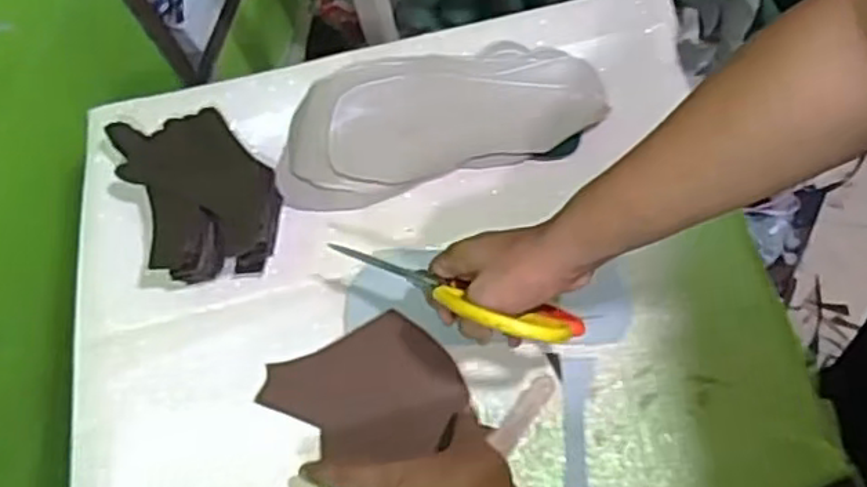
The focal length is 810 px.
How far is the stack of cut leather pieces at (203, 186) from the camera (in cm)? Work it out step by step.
Edge pixels: (199, 111), (241, 276)
Actual size ≈ 15.7 cm
Apparent size = √((241 − 199)² + (276 − 111)²) = 170 px
Depth = focal length × actual size ÷ apparent size = 810 × 15.7 ÷ 170 = 74.8 cm
